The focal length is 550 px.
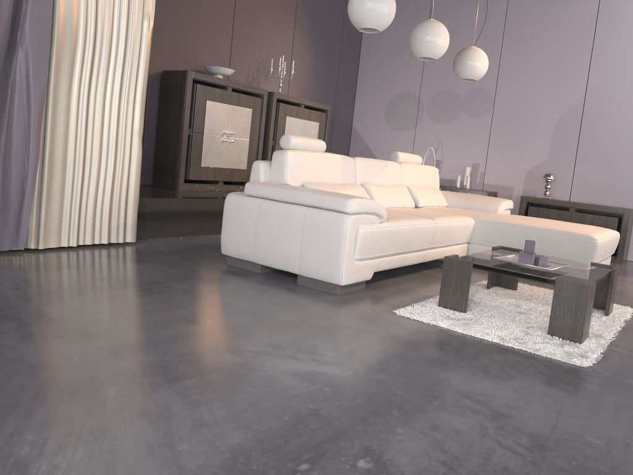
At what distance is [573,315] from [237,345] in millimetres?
1539

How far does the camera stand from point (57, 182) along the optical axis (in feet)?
10.7

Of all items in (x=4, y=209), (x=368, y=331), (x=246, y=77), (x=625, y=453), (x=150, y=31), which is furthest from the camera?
(x=246, y=77)

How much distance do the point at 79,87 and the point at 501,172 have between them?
492cm

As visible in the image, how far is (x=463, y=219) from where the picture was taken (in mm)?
4120

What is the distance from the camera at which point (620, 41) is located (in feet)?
19.1

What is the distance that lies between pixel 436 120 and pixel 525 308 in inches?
172

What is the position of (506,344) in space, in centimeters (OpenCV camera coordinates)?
(82, 58, 237)

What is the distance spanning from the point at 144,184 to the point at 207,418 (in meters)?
4.00

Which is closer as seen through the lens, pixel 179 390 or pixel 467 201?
pixel 179 390

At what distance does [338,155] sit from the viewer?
392cm

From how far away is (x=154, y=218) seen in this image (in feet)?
13.3

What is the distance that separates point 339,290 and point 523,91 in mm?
4558

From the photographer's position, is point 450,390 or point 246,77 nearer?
point 450,390

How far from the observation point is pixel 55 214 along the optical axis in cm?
328

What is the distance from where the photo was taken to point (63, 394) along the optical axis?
150 cm

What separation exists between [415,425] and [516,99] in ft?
18.6

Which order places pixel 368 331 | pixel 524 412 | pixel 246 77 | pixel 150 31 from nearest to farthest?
1. pixel 524 412
2. pixel 368 331
3. pixel 150 31
4. pixel 246 77

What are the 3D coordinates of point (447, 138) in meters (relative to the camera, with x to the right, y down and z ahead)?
(1.67, -0.92, 6.98)

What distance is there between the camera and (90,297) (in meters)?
2.43

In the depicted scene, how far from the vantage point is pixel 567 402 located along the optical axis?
5.97 ft

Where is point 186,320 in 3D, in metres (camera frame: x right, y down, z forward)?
(-0.53, 0.45, 2.25)

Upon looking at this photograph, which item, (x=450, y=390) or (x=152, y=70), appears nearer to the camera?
(x=450, y=390)
